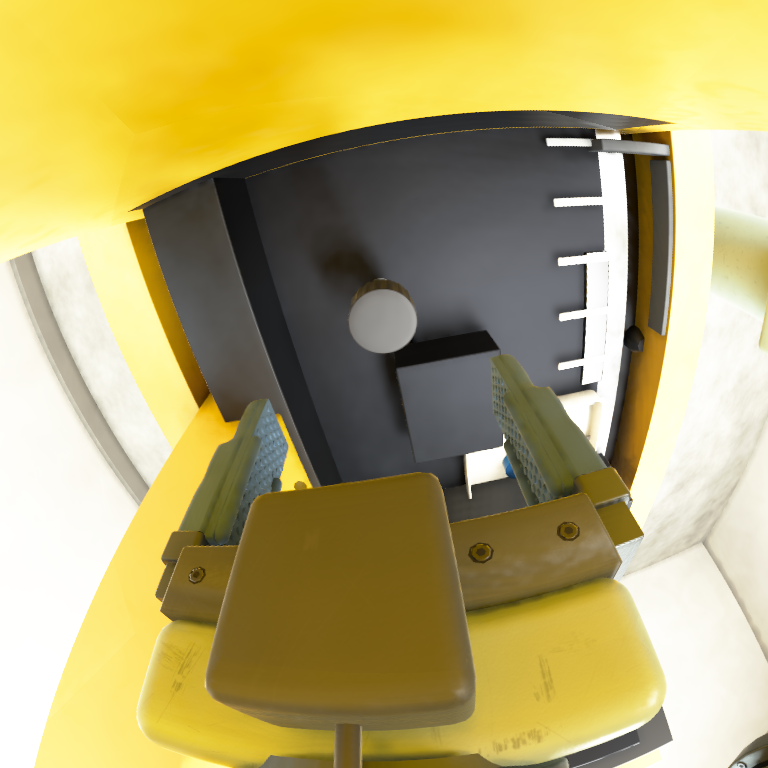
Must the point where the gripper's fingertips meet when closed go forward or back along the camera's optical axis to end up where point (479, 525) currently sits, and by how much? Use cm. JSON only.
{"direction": "back", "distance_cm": 9.0}

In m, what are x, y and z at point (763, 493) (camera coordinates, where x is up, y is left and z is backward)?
(-0.845, -2.929, -1.663)

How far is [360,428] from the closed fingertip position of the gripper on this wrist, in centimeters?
27.7

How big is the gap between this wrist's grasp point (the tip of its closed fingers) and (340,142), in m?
0.21

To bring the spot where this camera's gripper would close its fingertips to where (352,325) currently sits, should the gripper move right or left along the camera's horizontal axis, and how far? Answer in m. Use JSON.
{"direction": "left", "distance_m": 0.023}

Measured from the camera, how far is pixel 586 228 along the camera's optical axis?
0.32 m

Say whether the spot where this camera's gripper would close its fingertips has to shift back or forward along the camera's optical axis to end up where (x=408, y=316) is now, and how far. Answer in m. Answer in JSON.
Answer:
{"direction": "forward", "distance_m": 0.113}

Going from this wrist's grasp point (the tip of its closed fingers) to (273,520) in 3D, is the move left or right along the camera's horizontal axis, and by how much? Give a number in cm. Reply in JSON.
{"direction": "left", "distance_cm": 1.6}

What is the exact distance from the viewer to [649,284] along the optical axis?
351 mm

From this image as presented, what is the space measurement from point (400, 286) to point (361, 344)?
5.5cm

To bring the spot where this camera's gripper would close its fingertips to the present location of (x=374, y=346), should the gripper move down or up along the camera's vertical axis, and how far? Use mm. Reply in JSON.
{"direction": "up", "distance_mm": 38}

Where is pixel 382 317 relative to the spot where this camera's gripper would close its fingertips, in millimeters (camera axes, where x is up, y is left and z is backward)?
(59, 1, -113)

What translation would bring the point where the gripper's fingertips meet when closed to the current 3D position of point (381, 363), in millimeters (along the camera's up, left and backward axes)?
(31, 2, -230)

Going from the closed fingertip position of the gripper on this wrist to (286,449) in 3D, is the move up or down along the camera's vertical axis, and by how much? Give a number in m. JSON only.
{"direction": "down", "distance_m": 0.021}

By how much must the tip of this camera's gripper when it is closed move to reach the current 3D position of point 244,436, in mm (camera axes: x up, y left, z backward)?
(-11, 52, 26)

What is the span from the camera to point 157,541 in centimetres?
20.9

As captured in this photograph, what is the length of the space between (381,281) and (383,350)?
5.5 cm

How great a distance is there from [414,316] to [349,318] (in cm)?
4.8

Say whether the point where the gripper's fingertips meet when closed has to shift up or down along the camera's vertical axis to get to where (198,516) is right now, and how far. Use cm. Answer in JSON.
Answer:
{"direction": "down", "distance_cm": 3.1}

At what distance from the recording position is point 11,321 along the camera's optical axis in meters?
0.98
